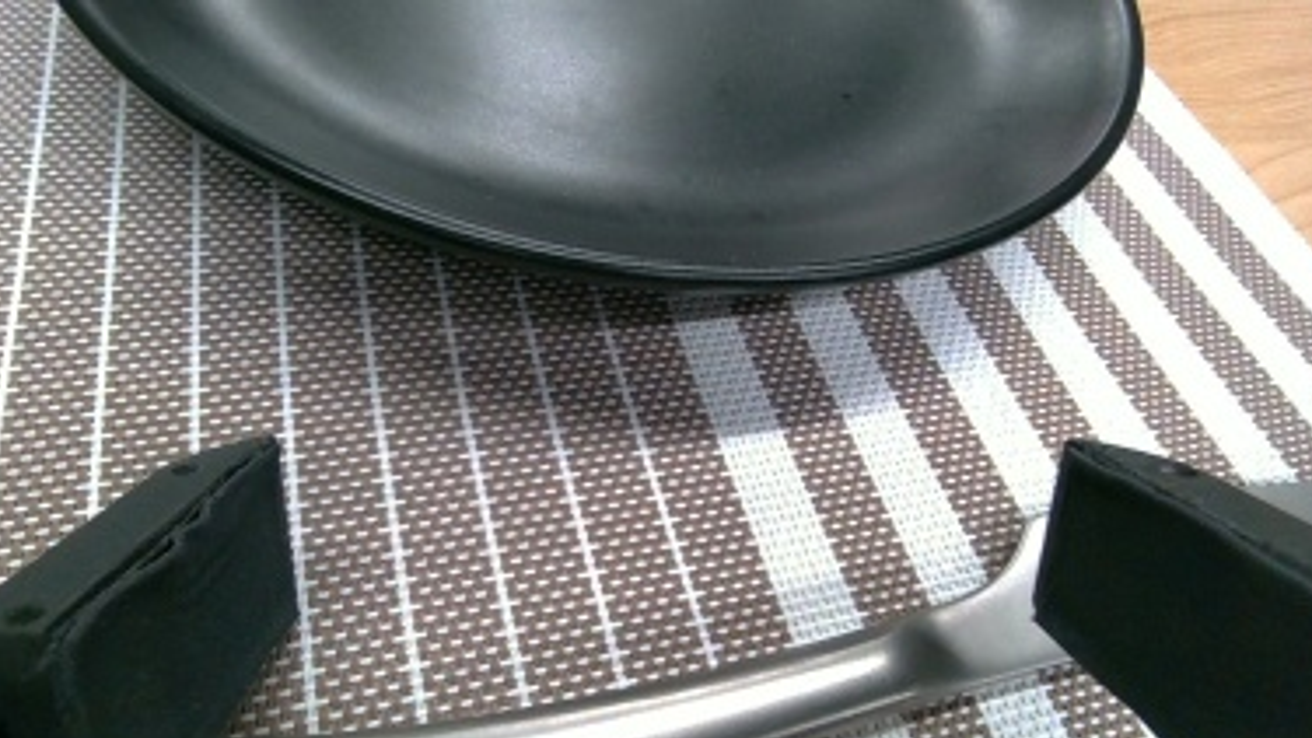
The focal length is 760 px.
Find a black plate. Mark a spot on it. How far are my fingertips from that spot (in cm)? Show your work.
Where the fingertips would meet: pixel (657, 469), depth ≈ 11.4 cm
Black plate: pixel (715, 145), depth ≈ 14.3 cm
Ahead = object depth - fingertip depth = 14.3 - 11.4 = 2.9 cm
Right of the fingertips ≈ 1.3 cm
Down from the fingertips ≈ -5.9 cm
Total distance = √(ahead² + right² + down²) = √(2.9² + 1.3² + (-5.9)²) = 6.7 cm
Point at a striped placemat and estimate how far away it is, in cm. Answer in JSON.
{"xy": [628, 487], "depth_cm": 11.3}
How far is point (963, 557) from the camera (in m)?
0.115
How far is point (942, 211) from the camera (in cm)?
12.2
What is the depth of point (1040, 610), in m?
0.090
